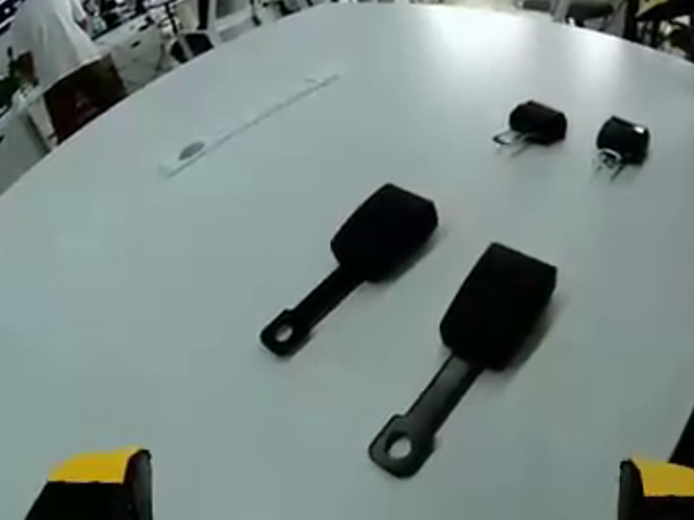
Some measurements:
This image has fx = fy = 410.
Please tell me the depth of point (286, 460) as seen from the camera.
[A] 0.403 metres
[B] 0.121 metres
[C] 0.221 metres
[D] 0.067 metres
[C] 0.221 metres

What distance separates point (155, 296) from the camera?
[A] 1.093 metres
[B] 1.953 metres
[C] 0.612 metres
[D] 0.343 metres
[D] 0.343 metres

What's the camera depth reading for point (315, 174)?
[A] 0.406 metres
[B] 0.605 metres
[A] 0.406 metres

How far away does point (626, 519) sit from the point where this was shot?
[A] 0.067 metres
[B] 0.132 metres
[C] 0.034 metres
[D] 0.259 metres
[A] 0.067 metres

